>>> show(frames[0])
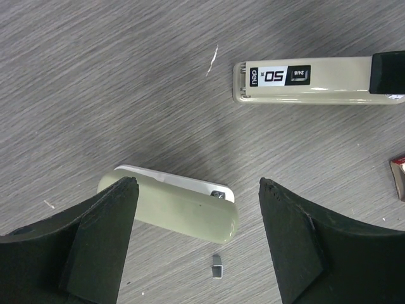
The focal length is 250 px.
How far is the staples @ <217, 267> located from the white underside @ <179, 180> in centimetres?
Roughly 8.7 cm.

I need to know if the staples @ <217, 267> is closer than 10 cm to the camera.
No.

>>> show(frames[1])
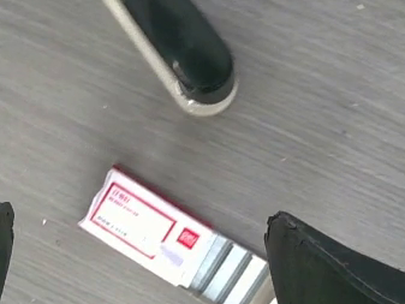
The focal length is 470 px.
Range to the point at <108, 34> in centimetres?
Roughly 26.8 cm.

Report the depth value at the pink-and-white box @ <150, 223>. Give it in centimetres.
Roughly 26.4 cm.

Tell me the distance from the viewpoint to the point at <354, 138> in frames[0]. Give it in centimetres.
Roughly 21.6 cm.

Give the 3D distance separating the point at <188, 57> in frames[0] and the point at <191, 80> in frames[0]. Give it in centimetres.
Roughly 1.8 cm.

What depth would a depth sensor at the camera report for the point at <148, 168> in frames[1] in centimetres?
Roughly 27.3 cm.

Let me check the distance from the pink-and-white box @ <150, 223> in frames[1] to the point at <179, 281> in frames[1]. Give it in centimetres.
Roughly 3.7 cm.

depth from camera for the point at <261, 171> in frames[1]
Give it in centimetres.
Roughly 27.4 cm.

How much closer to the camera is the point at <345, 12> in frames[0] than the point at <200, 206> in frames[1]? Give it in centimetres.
7.7 cm.

